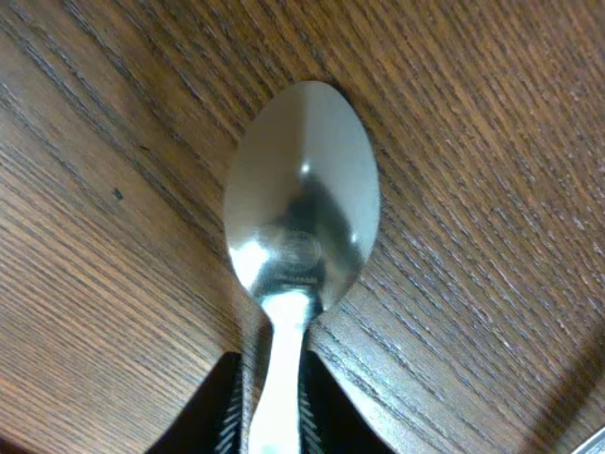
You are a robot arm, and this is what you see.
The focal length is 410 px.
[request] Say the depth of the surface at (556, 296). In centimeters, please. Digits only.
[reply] 9.9
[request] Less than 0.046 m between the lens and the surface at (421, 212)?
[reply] no
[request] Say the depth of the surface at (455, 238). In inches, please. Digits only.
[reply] 3.6
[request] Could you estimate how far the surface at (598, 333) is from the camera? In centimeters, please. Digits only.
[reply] 10.4
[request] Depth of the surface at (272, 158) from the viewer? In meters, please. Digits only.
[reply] 0.078
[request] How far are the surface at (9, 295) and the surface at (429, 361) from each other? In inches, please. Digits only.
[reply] 3.9
